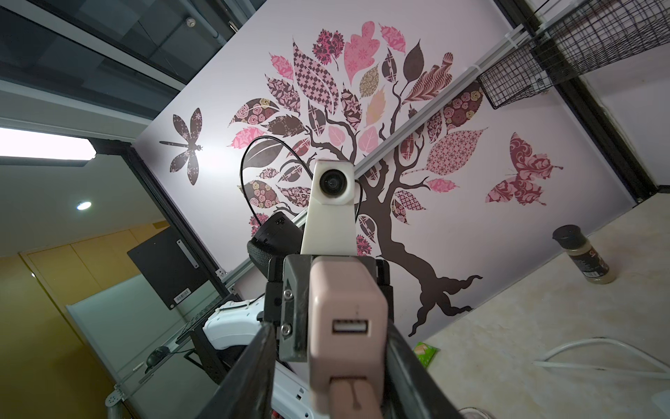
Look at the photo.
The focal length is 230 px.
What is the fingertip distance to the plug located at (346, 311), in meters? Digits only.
0.025

